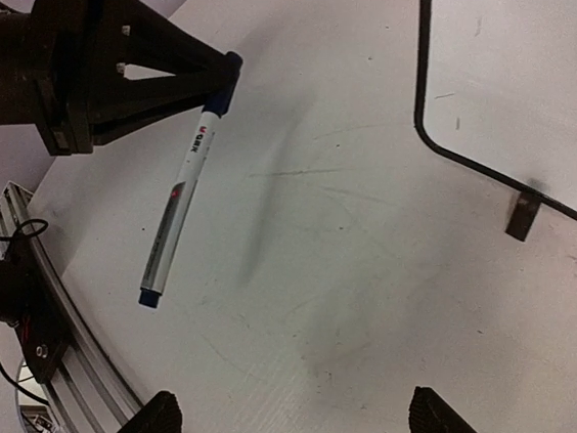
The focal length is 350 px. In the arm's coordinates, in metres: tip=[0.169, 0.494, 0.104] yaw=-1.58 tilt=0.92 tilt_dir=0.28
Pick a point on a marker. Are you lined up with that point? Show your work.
Marker: at (172, 224)
Where the gripper would land if it went straight down: (365, 388)
Offset right in the picture ≈ -0.060 m
Offset up in the picture ≈ 0.070 m
Picture right, in the arm's axes = (cos(yaw), sin(yaw)) = (cos(-1.58), sin(-1.58)) = (-0.009, -1.000)
Picture up, in the arm's axes = (-sin(yaw), cos(yaw)) = (1.000, -0.009)
Move = offset right · picture right + offset up · picture up = -0.060 · (-0.009, -1.000) + 0.070 · (1.000, -0.009) = (0.071, 0.059) m
New position = tip + move = (0.169, 0.494) + (0.071, 0.059) = (0.240, 0.553) m
Distance to move = √(0.071² + 0.059²) = 0.092 m
Lined up (within 0.02 m)? 0.092 ≥ 0.02, so no
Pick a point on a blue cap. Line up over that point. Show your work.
Blue cap: at (149, 297)
Where the gripper would land if it went straight down: (365, 388)
Offset right in the picture ≈ -0.071 m
Offset up in the picture ≈ 0.039 m
Picture right, in the arm's axes = (cos(yaw), sin(yaw)) = (cos(-1.58), sin(-1.58)) = (-0.009, -1.000)
Picture up, in the arm's axes = (-sin(yaw), cos(yaw)) = (1.000, -0.009)
Move = offset right · picture right + offset up · picture up = -0.071 · (-0.009, -1.000) + 0.039 · (1.000, -0.009) = (0.040, 0.071) m
New position = tip + move = (0.169, 0.494) + (0.040, 0.071) = (0.209, 0.565) m
Distance to move = √(0.040² + 0.071²) = 0.081 m
Lined up before moving (within 0.02 m)? 0.081 ≥ 0.02, so no
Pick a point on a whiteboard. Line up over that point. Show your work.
Whiteboard: at (524, 84)
Where the gripper would land if it went straight down: (365, 388)
Offset right in the picture ≈ 0.103 m
Offset up in the picture ≈ 0.123 m
Picture right, in the arm's axes = (cos(yaw), sin(yaw)) = (cos(-1.58), sin(-1.58)) = (-0.009, -1.000)
Picture up, in the arm's axes = (-sin(yaw), cos(yaw)) = (1.000, -0.009)
Move = offset right · picture right + offset up · picture up = 0.103 · (-0.009, -1.000) + 0.123 · (1.000, -0.009) = (0.122, -0.104) m
New position = tip + move = (0.169, 0.494) + (0.122, -0.104) = (0.291, 0.390) m
Distance to move = √(0.122² + (-0.104)²) = 0.160 m
Lined up before moving (within 0.02 m)? 0.160 ≥ 0.02, so no
